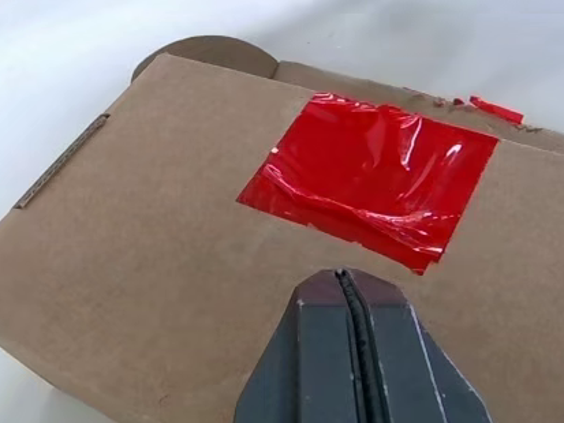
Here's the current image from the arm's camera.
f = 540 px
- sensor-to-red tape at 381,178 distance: 4.8 inches
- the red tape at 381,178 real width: 1.8 inches
